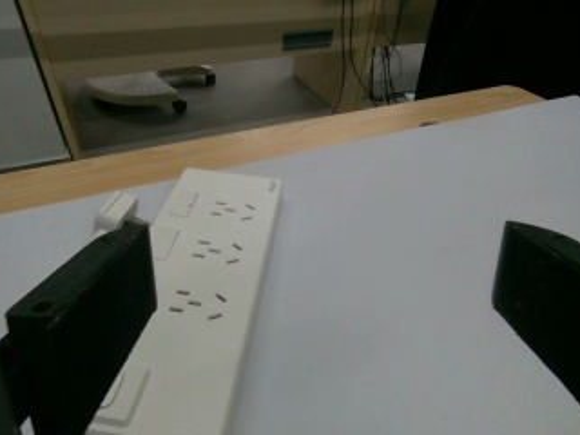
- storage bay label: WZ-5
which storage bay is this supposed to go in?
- it should go in bay WZ-5.
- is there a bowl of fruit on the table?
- no, there isn't
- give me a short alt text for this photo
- a white power strip on a light-topped table, seen between a gripper's black fingers.
- The strip at pixel (209, 272) vs the spot at pixel (568, 327): how much deeper into the scene is the first? A rough figure will do.
- about 17 centimeters
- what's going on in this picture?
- a white power strip with a few rows of sockets is lying on a pale tabletop with a wood edge, between two dark gripper fingers.
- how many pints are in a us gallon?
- 8 pints
